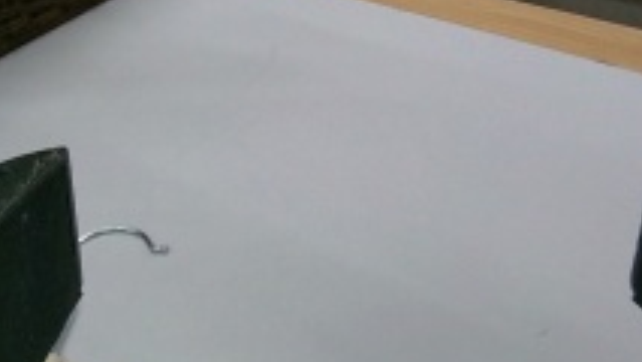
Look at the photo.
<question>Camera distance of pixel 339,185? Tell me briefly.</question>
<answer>It's roughly 352 millimetres from the lens.</answer>
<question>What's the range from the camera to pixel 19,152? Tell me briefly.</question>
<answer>It's 382 millimetres away.</answer>
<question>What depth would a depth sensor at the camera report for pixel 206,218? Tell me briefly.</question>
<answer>I'd estimate 336 millimetres.</answer>
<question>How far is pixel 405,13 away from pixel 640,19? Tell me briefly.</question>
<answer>~1387 millimetres</answer>
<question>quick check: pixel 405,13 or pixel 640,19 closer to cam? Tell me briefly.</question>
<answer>Pixel 405,13 is closest.</answer>
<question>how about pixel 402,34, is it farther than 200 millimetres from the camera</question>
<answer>Yes</answer>
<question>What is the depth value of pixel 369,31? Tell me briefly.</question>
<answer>Roughly 469 millimetres from the viewpoint.</answer>
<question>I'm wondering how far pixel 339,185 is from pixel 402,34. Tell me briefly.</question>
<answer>I get 163 millimetres.</answer>
